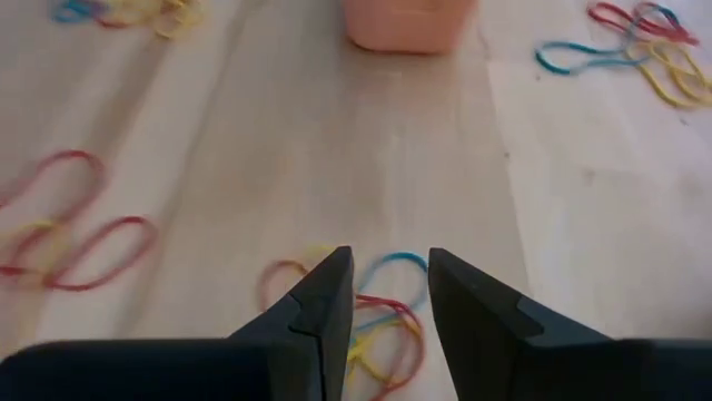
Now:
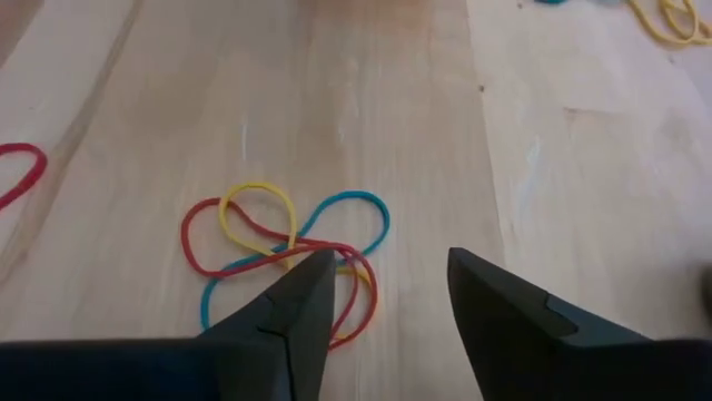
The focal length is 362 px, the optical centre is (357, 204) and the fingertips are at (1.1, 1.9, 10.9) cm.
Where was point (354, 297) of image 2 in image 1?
[405, 348]
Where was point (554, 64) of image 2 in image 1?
[572, 129]
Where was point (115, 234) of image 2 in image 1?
[205, 294]
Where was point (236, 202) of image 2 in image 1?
[301, 265]
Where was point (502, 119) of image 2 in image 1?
[526, 183]
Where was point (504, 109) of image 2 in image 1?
[528, 174]
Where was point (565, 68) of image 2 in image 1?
[582, 133]
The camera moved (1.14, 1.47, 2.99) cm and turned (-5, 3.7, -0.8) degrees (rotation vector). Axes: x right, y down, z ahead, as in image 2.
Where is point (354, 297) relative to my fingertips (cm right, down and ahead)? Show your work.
Match in image 1: (405, 348)
Lens distortion: small
Corrected for the turn = (405, 348) rotated by (5, -3.7, 0.8) degrees = (379, 312)
Parallax in x = 379 − 354 = 25 px
Pixels from centre = 379 − 357 = 22 px
Depth = (focal length × move right − pixels from centre × move ahead) / parallax = (362 × 1.14 − 22 × 2.99) / 25 = (412.68 − 65.78) / 25 = 346.9 / 25 = 13.9 cm
Right of the camera = (x − centre x) × depth / focal length = (354 − 357) × 13.9 / 362 = -0.1 cm
Down from the camera = (y − centre y) × depth / focal length = (297 − 204) × 13.9 / 362 = 3.6 cm
Offset = (right, down, depth) − fingertips = (-0.1, 3.6, 13.9) − (1.1, 1.9, 10.9) = (-1.2, 1.7, 3.0) cm
If I closed now, would that point be between the fingertips? no
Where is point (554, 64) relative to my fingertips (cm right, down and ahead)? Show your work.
Match in image 1: (572, 129)
Lens distortion: small
Corrected for the turn = (572, 129) rotated by (5, -3.7, 0.8) degrees = (547, 102)
Parallax in y = 102 − 64 = 38 px
Pixels from centre = 102 − 204 = -102 px
Depth = (focal length × move down − pixels from centre × move ahead) / parallax = (362 × 1.47 − (-102) × 2.99) / 38 = (532.14 − (-304.98)) / 38 = 837.12 / 38 = 22.0 cm
Right of the camera ≈ 12.1 cm
Down from the camera ≈ -8.6 cm
Offset = (right, down, depth) − fingertips = (12.1, -8.6, 22.0) − (1.1, 1.9, 10.9) = (11.0, -10.5, 11.1) cm
If I closed now, would that point be between the fingertips? no
